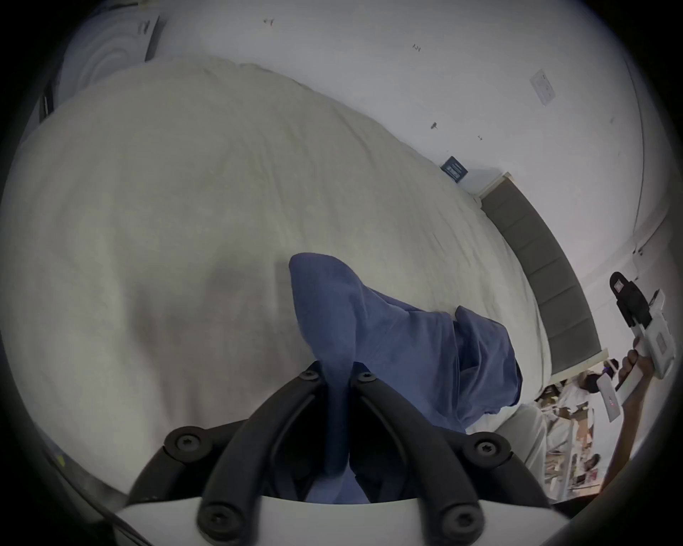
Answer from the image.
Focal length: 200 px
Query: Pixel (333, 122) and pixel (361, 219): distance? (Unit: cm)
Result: Looks like 37.0 centimeters.
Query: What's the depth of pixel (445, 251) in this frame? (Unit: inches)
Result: Approximately 15.0 inches.
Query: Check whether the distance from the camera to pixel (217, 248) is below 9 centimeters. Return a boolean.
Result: false
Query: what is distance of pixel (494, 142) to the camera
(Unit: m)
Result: Estimated at 0.816 meters.
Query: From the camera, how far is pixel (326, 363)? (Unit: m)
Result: I'd say 0.105 meters.
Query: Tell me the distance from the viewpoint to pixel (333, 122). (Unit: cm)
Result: I'd estimate 43.8 centimeters.
